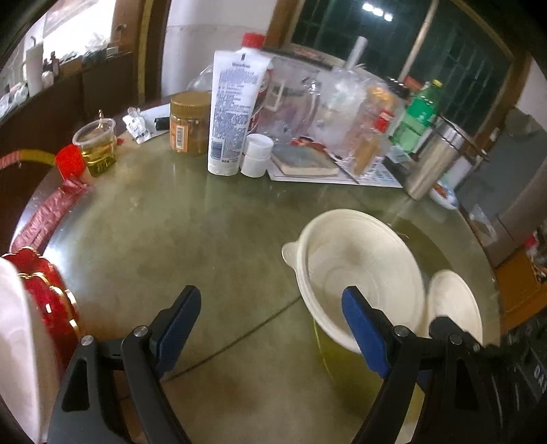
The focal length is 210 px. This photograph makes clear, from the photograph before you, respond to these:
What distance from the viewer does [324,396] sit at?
0.512 feet

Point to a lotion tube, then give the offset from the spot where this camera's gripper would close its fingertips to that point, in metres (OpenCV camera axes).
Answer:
[232, 113], offset (-0.041, -0.162, 0.069)

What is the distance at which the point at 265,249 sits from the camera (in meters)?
0.242

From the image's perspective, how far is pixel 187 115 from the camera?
216mm

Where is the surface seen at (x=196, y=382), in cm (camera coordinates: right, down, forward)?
(-6.6, 13.4, 14.2)

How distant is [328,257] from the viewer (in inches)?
8.65

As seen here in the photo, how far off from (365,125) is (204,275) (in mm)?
339

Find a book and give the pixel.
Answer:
(304,164)

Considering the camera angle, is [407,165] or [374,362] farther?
[407,165]

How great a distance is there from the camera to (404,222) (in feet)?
1.061

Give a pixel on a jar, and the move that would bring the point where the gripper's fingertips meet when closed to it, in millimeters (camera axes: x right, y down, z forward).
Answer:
(188, 123), offset (-103, -169, 94)

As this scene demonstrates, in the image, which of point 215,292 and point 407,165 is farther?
point 407,165

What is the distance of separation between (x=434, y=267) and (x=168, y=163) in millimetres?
466

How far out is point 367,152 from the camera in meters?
0.316

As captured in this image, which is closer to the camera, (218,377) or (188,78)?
(218,377)

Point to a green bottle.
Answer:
(417,120)

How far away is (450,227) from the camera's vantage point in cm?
40.7

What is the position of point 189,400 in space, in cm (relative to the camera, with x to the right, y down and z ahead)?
(-7.1, 14.8, 12.9)

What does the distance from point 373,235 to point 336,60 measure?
144.3 cm

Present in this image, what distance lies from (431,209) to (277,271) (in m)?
0.438

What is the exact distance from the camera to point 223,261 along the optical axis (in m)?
0.220

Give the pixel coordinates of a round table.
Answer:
(205, 239)

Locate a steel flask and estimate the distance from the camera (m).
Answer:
(432, 161), 0.321 m
